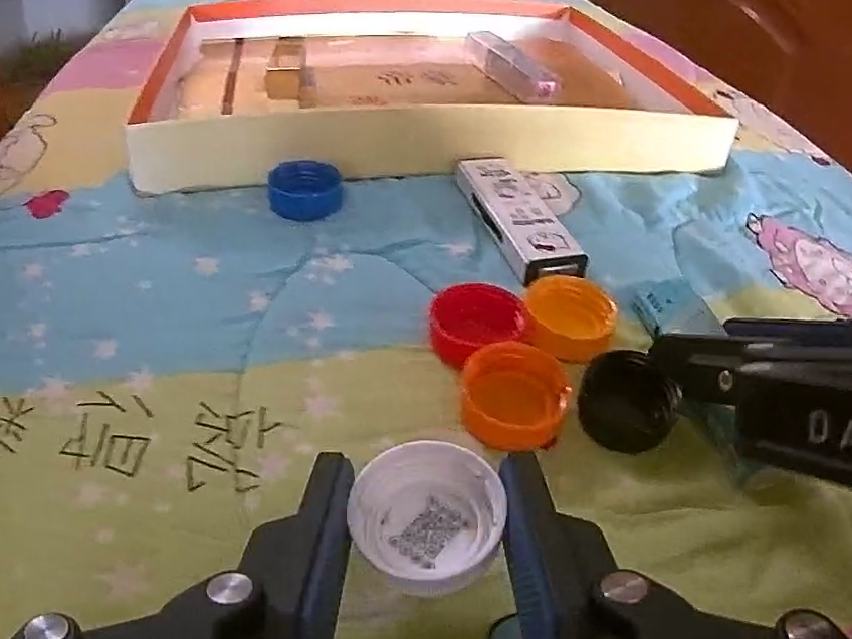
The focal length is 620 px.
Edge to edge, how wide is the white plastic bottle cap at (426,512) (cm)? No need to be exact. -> Approx. 3cm.
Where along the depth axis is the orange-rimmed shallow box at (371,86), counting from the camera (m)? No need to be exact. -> Approx. 0.34m.
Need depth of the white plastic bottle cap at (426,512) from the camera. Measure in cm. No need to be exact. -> Approx. 11cm.
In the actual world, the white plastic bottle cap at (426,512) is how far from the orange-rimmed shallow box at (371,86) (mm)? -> Approx. 283mm.
